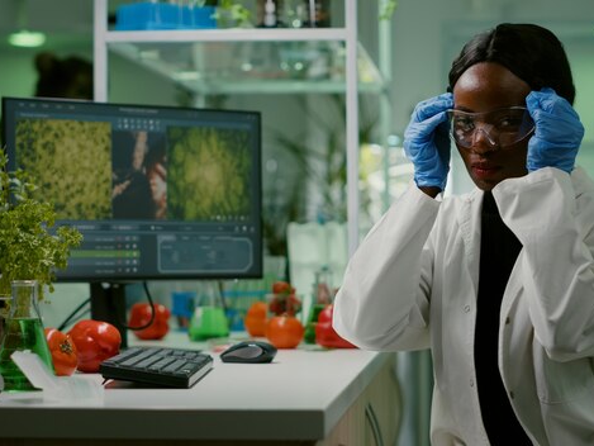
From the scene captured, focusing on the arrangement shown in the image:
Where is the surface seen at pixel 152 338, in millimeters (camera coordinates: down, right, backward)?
(286, -356, -2684)

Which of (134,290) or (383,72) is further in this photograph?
(383,72)

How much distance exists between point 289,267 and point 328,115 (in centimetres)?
269

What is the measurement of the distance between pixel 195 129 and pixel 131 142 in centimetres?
16

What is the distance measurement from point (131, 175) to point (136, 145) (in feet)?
0.23

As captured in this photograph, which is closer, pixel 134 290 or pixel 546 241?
pixel 546 241

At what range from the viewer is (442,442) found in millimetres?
1945

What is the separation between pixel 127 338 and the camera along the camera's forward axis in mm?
2487

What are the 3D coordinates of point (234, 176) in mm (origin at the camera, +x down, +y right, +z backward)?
(-107, -144, -2517)

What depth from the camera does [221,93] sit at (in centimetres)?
354

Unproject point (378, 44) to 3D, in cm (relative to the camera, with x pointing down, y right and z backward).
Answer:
(-59, 27, -361)

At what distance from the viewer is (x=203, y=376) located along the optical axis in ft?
6.02

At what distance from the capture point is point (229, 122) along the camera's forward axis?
2519 mm

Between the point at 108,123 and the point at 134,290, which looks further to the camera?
the point at 134,290

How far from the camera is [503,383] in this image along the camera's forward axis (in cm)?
185

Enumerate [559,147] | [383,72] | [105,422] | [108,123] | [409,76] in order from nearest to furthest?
[105,422] → [559,147] → [108,123] → [383,72] → [409,76]

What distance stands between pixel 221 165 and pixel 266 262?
1.63 ft

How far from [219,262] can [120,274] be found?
0.24 metres

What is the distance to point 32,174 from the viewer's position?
2267 millimetres

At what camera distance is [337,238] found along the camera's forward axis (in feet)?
9.55

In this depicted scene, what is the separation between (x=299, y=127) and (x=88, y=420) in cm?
412

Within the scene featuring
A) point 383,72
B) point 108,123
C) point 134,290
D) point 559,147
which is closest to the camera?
point 559,147

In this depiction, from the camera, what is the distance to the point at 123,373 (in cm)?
172
